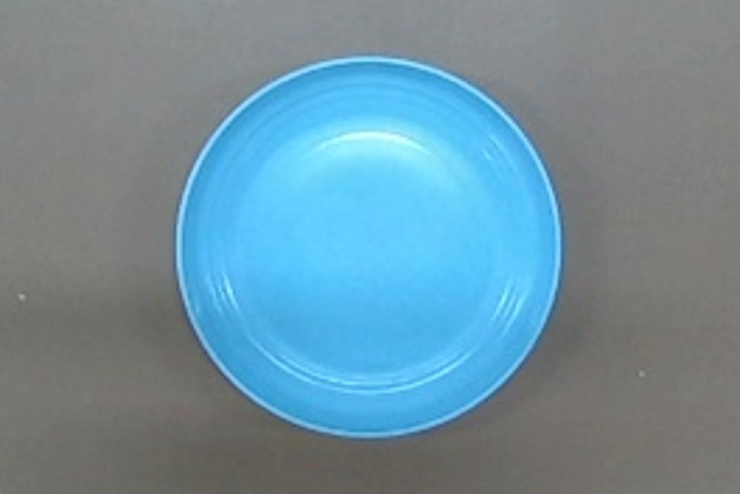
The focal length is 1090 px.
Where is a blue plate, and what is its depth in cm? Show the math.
Position in the image: (371, 217)
Opposite edges: (177, 247), (559, 247)
Span in the image = 559 - 177 = 382 px
Real span ~ 19.6 cm
Distance from the camera = focal length * real span / span in the image = 1090 * 19.6 / 382 = 55.9 cm
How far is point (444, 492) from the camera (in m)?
0.603
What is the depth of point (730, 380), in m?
0.599
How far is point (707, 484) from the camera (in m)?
0.607
